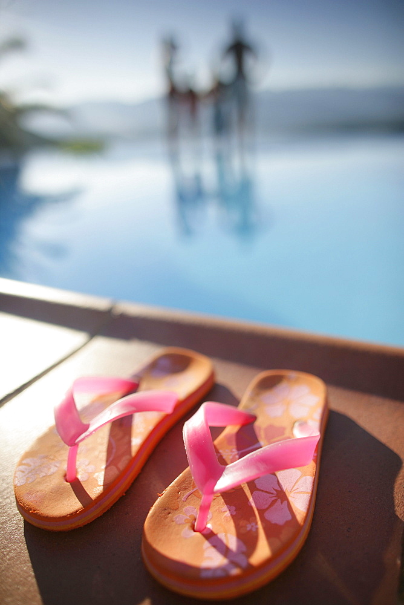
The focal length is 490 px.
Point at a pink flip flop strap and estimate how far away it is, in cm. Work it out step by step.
Location: (244, 466)
Opposite edges: (188, 460), (316, 444)
Apparent size = sqrt((316 - 188)^2 + (460 - 444)^2) = 129 px
Physical size: about 8.1 cm
Distance from the camera = focal length * physical size / apparent size = 490 * 8.1 / 129 = 30.8 cm
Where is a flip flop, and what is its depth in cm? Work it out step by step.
Location: (240, 490)
Opposite edges: (182, 593), (307, 374)
Apparent size = sqrt((307 - 182)^2 + (593 - 374)^2) = 252 px
Physical size: about 15.9 cm
Distance from the camera = focal length * physical size / apparent size = 490 * 15.9 / 252 = 30.9 cm
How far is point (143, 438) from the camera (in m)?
0.38
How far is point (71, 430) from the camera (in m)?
0.35
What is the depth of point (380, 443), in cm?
38.7
